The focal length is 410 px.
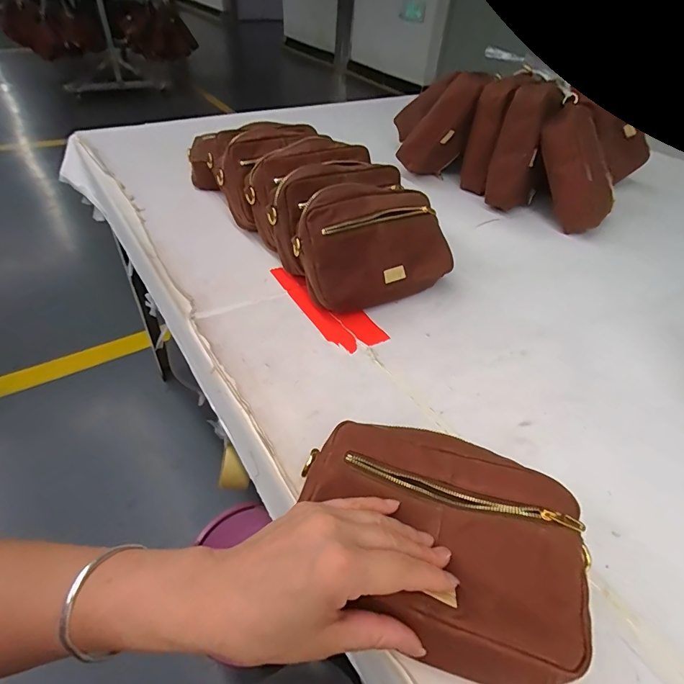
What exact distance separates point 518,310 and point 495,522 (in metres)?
0.346

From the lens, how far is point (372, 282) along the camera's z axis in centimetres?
49.7

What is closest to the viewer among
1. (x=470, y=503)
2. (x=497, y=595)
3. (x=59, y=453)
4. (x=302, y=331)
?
(x=497, y=595)

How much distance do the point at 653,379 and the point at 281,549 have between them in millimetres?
474

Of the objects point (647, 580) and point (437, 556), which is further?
point (647, 580)

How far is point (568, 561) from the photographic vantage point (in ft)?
0.839

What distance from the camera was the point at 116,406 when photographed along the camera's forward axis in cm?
135.4

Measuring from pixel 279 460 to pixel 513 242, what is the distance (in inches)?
21.98

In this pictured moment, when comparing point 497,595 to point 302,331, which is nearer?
point 497,595

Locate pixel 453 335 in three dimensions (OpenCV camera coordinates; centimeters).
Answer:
(14.1, -0.9, 51.3)

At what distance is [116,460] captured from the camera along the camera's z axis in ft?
4.233

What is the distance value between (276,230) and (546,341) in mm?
373

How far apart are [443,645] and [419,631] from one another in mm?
16

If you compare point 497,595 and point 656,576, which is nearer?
point 497,595

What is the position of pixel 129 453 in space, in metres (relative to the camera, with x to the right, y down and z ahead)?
(-0.683, 0.360, 1.305)

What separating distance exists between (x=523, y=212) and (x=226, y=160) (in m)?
0.553

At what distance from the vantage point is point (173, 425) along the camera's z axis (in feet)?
4.409

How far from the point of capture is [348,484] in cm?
28.9

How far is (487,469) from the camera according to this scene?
11.99 inches

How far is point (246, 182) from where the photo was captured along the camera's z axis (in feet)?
1.913

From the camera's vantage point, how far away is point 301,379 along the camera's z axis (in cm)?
42.4

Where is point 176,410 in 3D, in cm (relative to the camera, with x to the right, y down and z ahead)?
(-55.4, 22.8, 136.2)

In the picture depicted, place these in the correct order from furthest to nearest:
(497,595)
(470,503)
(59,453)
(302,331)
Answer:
(59,453) > (302,331) > (470,503) > (497,595)
